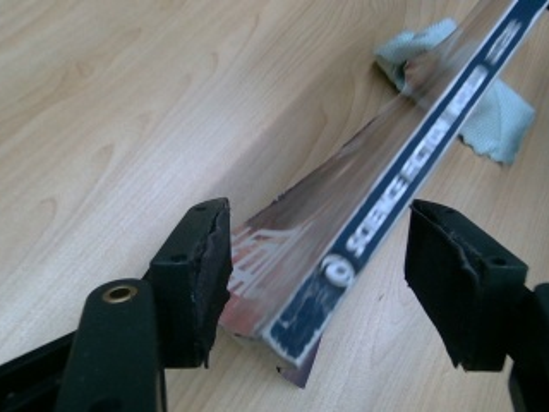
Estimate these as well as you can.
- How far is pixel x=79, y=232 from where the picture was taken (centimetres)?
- 22.8 cm.
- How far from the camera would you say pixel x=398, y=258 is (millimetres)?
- 263 mm.
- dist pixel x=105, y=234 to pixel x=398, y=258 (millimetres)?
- 196 mm.
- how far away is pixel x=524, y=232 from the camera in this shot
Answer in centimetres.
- 29.5 cm.
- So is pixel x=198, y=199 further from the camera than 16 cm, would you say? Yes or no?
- Yes.
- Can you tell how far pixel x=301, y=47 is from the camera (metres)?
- 0.328 m.
